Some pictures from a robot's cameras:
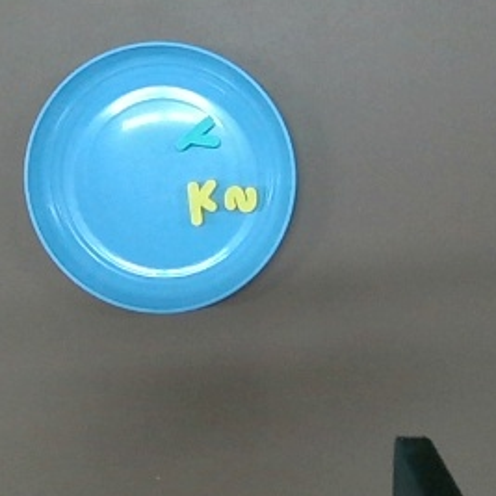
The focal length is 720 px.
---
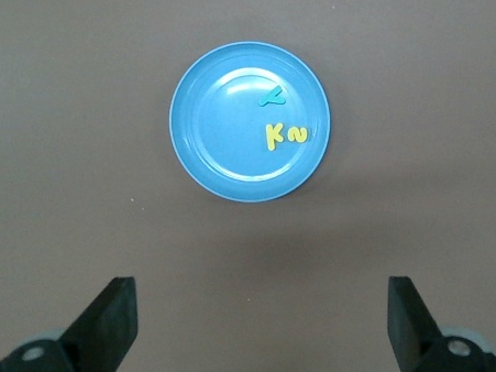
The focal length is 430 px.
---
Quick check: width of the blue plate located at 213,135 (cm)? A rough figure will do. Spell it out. Twenty centimetres
